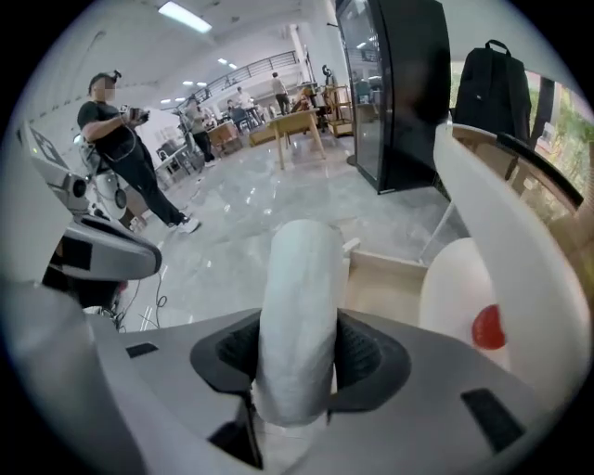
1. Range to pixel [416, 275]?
29.9 cm from the camera.
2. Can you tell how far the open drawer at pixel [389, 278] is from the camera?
I'd say 34.6 cm.
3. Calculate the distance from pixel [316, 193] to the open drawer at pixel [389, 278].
roughly 72.4 cm
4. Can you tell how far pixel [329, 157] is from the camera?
That's 132.6 cm.
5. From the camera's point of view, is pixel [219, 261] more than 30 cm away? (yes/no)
yes
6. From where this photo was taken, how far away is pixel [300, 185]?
Pixel [300, 185] sits about 105.3 cm away.
